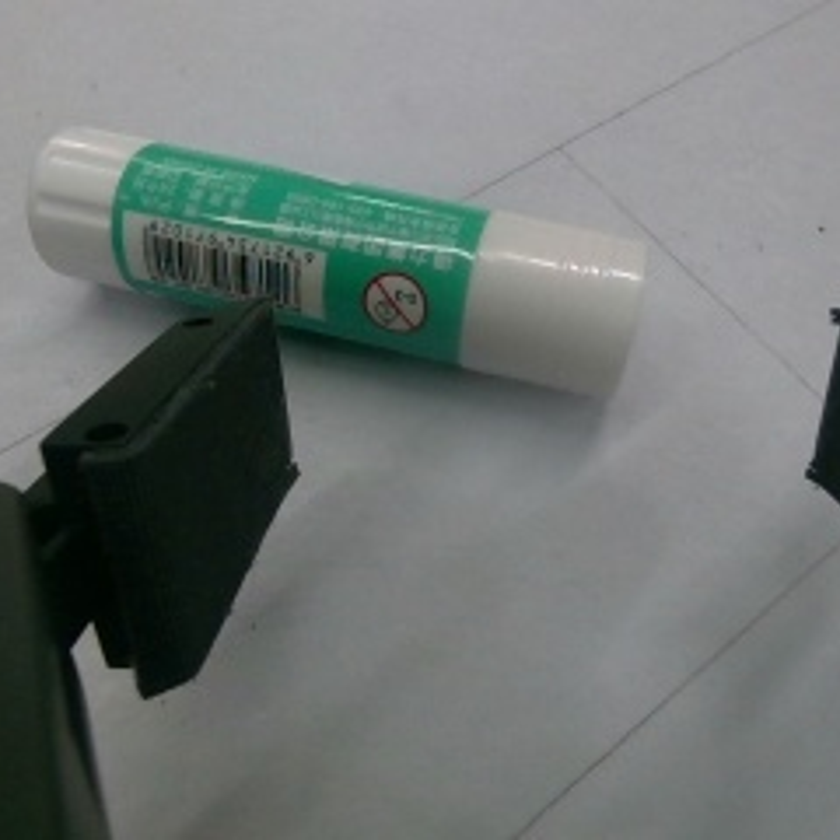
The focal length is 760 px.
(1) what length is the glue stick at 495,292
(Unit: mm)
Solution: close to 97 mm
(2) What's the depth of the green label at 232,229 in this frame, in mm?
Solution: The green label at 232,229 sits about 116 mm away.
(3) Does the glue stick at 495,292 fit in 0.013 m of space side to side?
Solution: no
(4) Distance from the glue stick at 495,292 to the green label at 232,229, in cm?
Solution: Best guess: 4.1 cm.
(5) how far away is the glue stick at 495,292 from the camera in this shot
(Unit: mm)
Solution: It's 116 mm away.
